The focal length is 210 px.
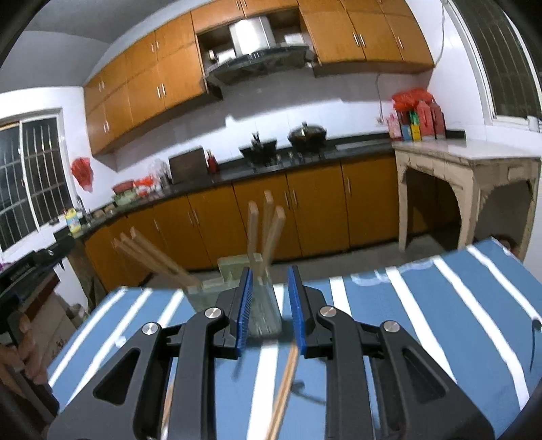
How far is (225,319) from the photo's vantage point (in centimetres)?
7.7

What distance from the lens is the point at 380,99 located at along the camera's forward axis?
1.577 meters

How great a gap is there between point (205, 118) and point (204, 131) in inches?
5.04

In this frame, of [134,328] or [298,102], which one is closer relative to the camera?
[134,328]

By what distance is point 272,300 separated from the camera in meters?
0.296

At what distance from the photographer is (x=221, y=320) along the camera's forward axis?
0.246 ft

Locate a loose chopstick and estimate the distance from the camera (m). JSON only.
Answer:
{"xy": [284, 389], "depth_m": 0.230}

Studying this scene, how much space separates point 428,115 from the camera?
48.15 inches

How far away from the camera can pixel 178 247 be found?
68.72 inches

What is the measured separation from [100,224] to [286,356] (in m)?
1.847

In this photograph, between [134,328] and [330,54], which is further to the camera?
[330,54]

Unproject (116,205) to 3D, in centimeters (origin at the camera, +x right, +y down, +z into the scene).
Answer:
(-185.9, -17.6, 200.8)

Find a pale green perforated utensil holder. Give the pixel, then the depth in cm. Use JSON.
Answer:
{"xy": [262, 304], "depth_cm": 29.3}

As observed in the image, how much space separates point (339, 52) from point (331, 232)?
1.442 metres

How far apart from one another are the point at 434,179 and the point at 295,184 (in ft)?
3.701

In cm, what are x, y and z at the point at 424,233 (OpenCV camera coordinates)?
(137.0, 11.7, 150.1)

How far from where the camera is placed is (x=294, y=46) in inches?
44.90

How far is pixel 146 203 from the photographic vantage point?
5.302 feet

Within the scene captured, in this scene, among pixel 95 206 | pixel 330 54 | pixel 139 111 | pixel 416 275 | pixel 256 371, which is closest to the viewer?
pixel 256 371

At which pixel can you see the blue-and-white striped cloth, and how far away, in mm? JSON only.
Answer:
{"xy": [440, 304], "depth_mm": 274}
